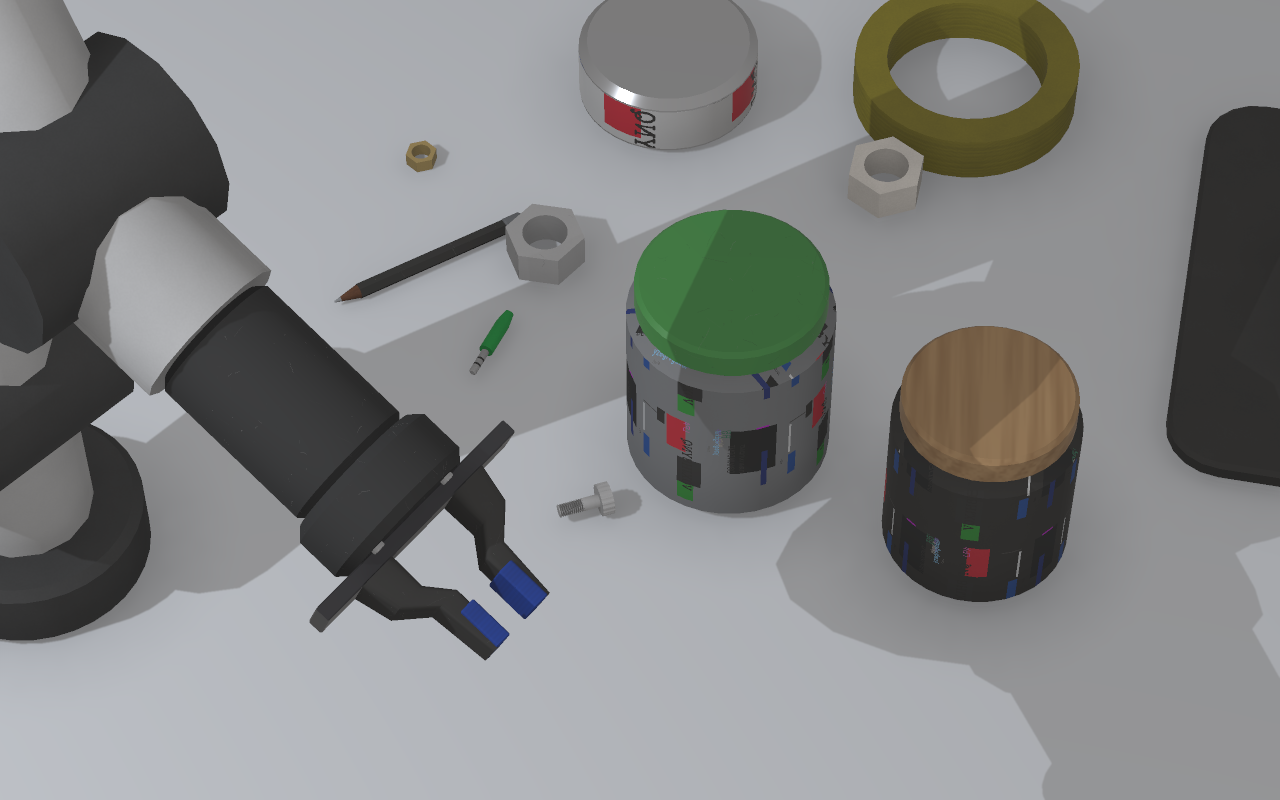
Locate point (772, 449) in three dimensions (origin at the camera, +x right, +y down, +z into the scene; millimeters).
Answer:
(56, 21, 1491)

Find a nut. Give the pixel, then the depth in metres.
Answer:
(889,162), 1.645 metres

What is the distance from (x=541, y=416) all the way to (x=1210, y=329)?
30.3cm

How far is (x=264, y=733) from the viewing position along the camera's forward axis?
1459 millimetres

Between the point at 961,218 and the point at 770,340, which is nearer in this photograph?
the point at 770,340

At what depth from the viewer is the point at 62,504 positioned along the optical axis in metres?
1.459

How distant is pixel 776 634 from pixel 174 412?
29.1 cm

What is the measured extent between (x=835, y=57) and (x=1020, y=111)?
0.343ft

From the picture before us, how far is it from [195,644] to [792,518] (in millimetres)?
263

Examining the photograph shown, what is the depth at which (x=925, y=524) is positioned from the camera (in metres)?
1.464

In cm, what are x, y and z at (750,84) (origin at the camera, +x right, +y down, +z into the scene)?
(5.2, -14.9, 165.6)

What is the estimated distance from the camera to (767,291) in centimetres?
146.3

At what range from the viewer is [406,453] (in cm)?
117.1

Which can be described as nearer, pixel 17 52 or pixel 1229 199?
pixel 17 52

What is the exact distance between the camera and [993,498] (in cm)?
143.4

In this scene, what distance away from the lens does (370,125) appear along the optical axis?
1671 millimetres

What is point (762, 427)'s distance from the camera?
1476 millimetres

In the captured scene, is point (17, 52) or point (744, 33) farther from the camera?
point (744, 33)
